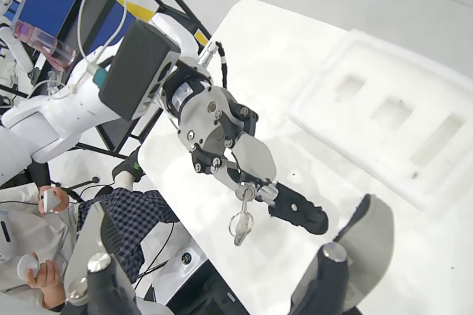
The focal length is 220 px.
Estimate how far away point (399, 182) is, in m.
0.34
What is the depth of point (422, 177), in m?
0.33
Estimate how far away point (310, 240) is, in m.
0.43
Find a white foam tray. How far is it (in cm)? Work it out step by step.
Location: (415, 123)
Opposite edges: (364, 169), (438, 63)
Size in the image = √((438 - 364)² + (169 - 63)²) = 129 px
Real size ≈ 21.4 cm
Distance from the camera = focal length · real size / size in the image = 220 · 21.4 / 129 = 36.5 cm
